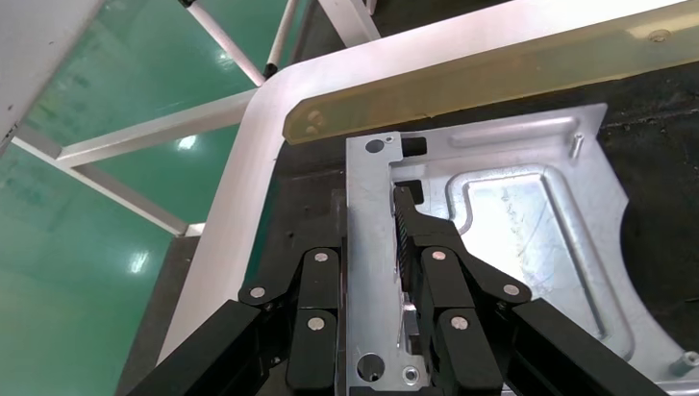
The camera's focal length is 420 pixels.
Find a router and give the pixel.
Router not visible

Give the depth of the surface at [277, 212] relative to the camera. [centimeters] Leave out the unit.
27.0

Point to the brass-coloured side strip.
[515, 71]

